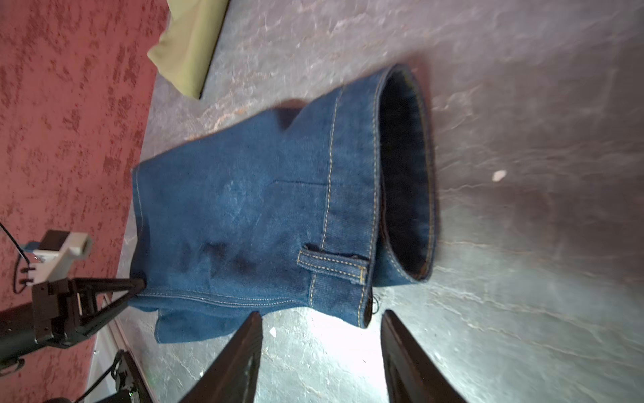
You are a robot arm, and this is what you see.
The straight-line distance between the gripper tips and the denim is 12 cm.
